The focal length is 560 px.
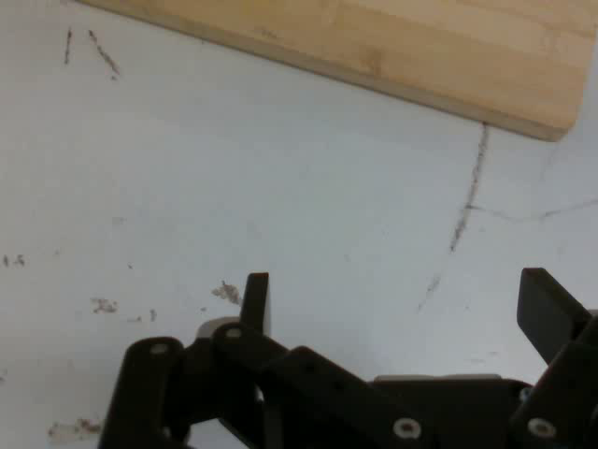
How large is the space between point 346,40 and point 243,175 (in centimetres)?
11.3

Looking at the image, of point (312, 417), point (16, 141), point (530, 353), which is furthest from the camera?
point (16, 141)

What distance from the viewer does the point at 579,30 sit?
14.66 inches

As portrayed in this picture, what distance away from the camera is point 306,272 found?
0.34 meters

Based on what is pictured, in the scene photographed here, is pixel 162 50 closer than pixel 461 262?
No

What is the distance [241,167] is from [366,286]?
0.11m

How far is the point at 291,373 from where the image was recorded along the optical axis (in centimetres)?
11.3

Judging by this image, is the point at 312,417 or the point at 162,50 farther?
the point at 162,50

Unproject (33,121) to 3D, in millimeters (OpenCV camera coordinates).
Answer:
(-175, -67, 375)

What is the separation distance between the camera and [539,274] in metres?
0.17

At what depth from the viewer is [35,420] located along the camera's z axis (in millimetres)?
319

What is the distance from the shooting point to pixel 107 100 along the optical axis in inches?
14.88

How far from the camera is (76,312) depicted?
1.105 ft

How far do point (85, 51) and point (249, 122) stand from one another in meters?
0.12

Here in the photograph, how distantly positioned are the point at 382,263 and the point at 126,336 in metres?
0.16

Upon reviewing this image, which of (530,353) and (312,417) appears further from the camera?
(530,353)

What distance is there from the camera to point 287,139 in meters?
0.37

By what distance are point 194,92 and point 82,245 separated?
4.85 inches

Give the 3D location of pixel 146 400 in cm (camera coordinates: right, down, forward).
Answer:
(-3.0, 3.4, 11.0)

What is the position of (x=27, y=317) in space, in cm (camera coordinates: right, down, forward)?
(-16.0, 5.5, 33.7)

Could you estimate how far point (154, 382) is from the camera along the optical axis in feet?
0.38

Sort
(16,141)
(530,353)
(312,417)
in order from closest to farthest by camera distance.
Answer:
(312,417) < (530,353) < (16,141)

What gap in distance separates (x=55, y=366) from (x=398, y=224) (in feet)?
0.72
